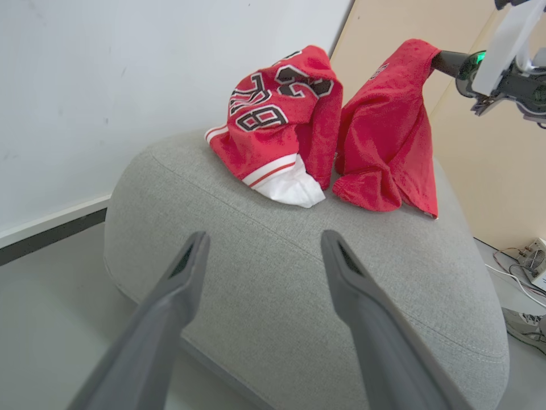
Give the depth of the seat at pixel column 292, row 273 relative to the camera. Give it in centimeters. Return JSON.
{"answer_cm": 29.7}
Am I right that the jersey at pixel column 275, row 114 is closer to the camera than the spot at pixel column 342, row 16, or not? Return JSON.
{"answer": true}
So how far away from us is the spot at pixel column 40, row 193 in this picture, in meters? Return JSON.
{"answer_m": 0.480}
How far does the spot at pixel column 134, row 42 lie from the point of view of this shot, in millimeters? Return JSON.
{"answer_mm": 509}
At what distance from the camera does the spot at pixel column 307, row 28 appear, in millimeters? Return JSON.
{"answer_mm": 1128}
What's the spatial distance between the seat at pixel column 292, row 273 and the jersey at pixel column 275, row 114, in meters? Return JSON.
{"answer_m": 0.180}
